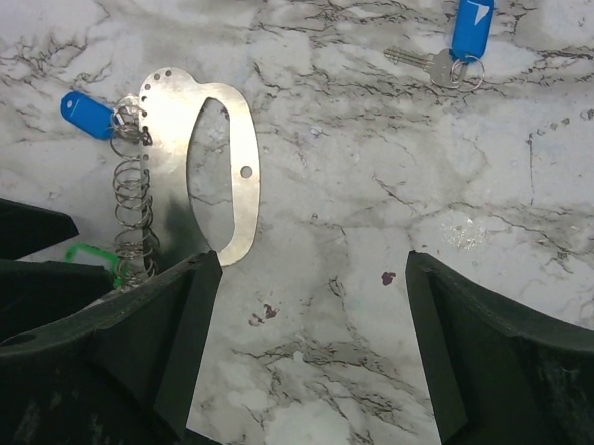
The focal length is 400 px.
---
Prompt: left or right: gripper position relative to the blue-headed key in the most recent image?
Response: Left

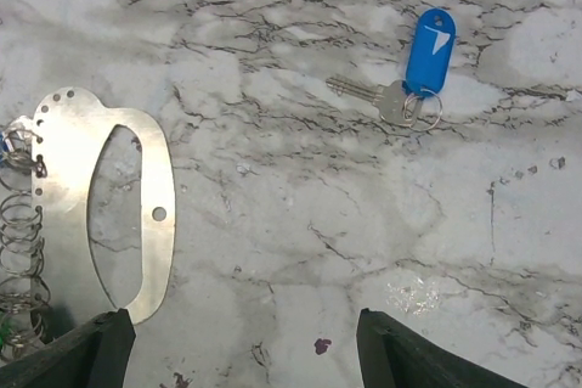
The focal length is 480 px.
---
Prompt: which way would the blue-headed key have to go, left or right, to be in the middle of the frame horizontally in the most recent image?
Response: Left

